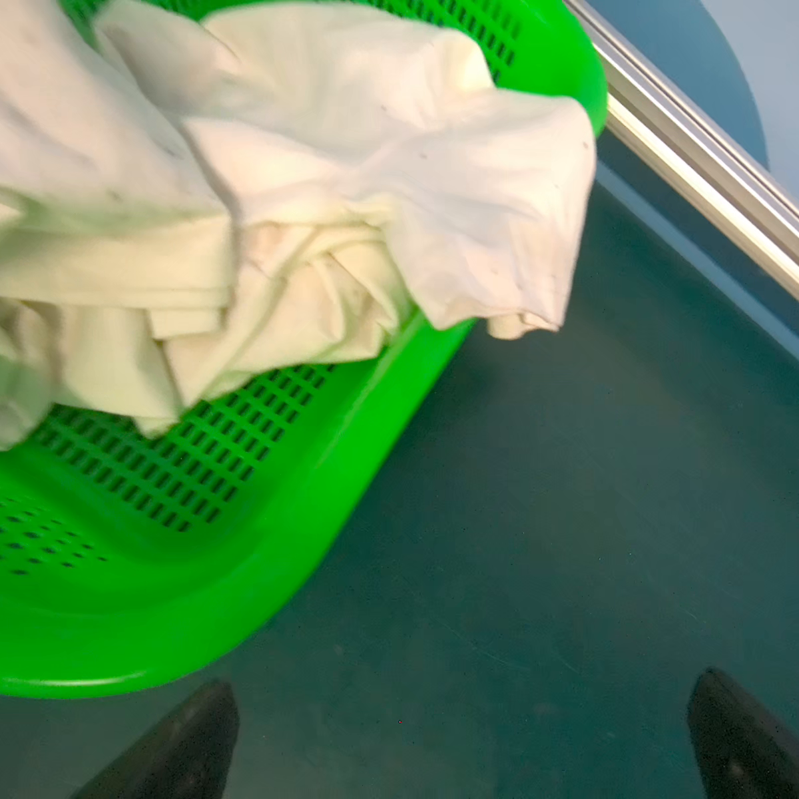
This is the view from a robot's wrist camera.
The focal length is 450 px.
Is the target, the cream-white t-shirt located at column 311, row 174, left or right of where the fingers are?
left
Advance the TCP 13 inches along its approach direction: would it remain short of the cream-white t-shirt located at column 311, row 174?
no
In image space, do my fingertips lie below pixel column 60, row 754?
no
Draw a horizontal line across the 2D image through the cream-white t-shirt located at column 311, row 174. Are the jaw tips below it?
yes
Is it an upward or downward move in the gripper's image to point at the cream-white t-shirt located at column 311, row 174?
up
